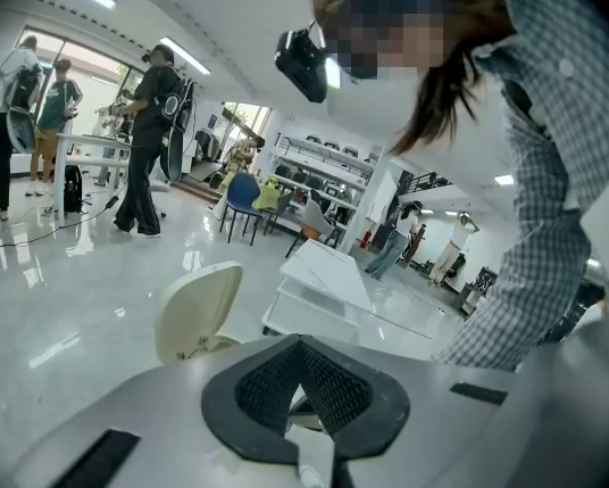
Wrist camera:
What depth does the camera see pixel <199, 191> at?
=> The depth is 3.557 metres.
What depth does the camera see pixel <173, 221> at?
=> The depth is 1.794 metres.
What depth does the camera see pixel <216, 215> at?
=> The depth is 2.592 metres.
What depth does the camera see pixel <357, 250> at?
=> The depth is 3.821 metres.
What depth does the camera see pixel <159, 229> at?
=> The depth is 1.359 metres.
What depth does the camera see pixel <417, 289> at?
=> The depth is 3.531 metres.
